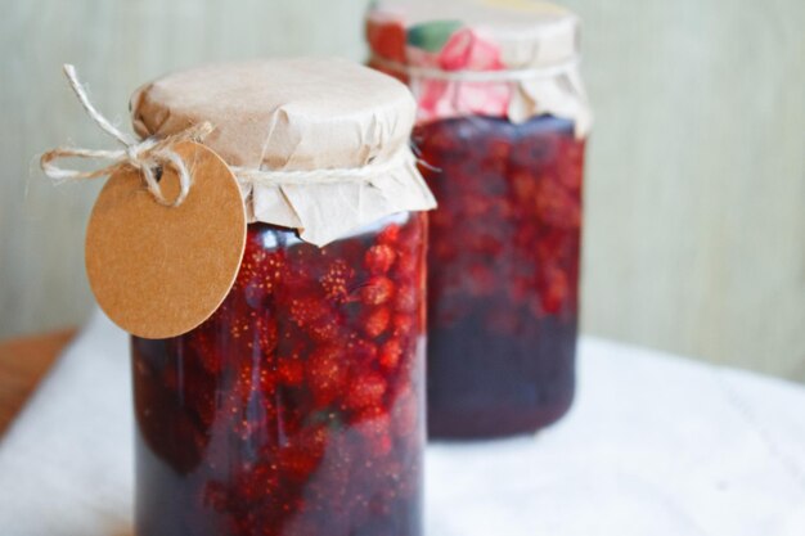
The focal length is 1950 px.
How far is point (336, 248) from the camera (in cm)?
51.0
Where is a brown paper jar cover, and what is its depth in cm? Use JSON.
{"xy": [298, 135], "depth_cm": 49.4}
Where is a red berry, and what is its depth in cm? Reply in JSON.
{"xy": [327, 373], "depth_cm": 51.9}
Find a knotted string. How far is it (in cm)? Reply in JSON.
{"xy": [169, 157], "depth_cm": 49.8}
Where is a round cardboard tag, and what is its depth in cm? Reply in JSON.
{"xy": [167, 247], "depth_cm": 50.9}
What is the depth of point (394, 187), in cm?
52.2
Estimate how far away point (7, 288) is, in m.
0.860
